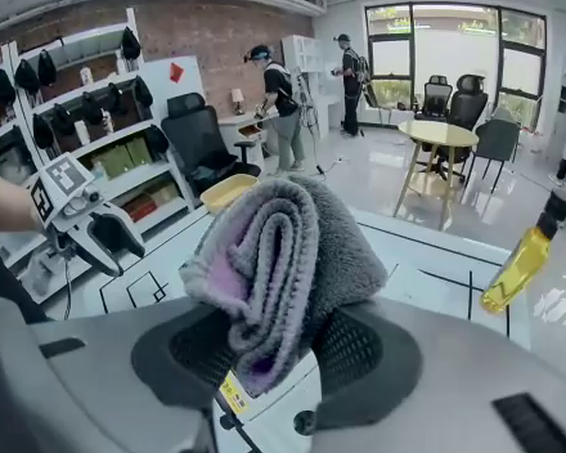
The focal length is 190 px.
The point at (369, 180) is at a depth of 2111 millimetres.
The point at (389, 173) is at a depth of 2185 millimetres.
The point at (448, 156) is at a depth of 1505 millimetres.
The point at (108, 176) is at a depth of 1430 millimetres.
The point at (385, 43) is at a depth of 2614 millimetres.
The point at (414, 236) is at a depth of 400 millimetres.
